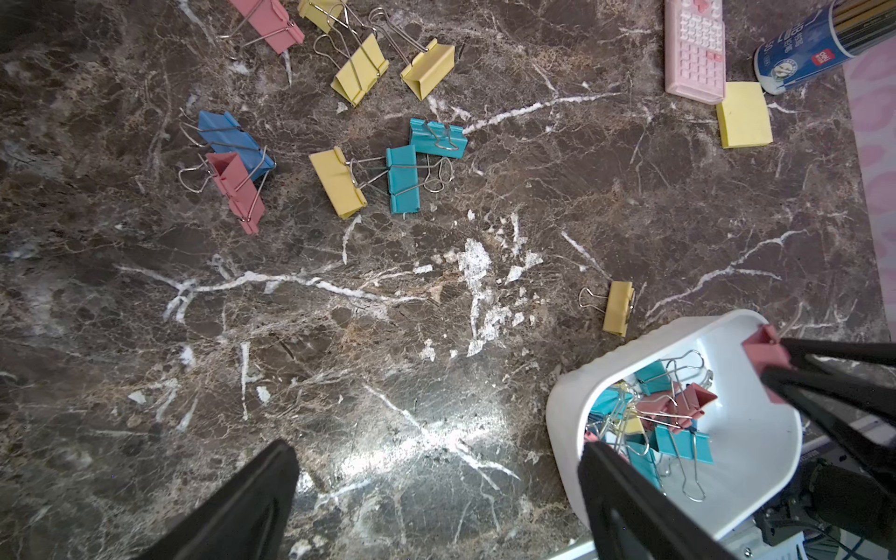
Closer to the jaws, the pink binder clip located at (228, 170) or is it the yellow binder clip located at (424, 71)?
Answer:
The pink binder clip
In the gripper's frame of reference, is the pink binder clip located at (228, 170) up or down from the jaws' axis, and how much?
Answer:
Up 5.5 centimetres
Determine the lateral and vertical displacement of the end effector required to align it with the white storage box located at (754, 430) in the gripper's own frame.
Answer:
Right 33.6 centimetres, down 19.6 centimetres
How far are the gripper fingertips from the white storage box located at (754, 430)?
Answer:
42.3 centimetres
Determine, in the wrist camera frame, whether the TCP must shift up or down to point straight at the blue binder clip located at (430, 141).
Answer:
Up
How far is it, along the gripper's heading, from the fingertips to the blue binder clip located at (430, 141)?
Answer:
23.9 centimetres
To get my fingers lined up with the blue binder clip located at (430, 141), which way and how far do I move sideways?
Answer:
Left 0.6 centimetres
